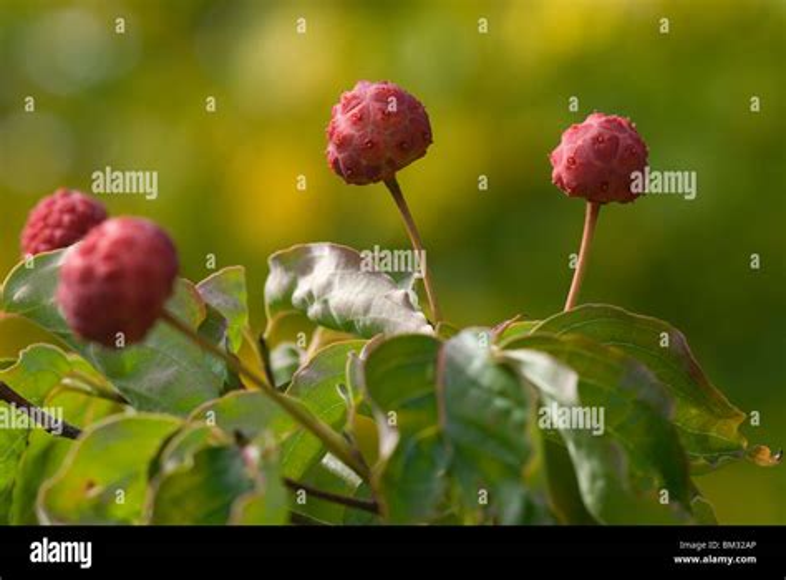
Prompt: quick check: the dark green leaf at (672, 372) or the twig at (279, 400) closer to cam?
Response: twig

Prompt: Along its longest axis, how long is the twig at (279, 400)? Measure in centimeters.
Response: 4.7

Prompt: How far should the jaws open to grab the pink round fruit at (118, 280)? Measure in centimeters.
Response: 1.9

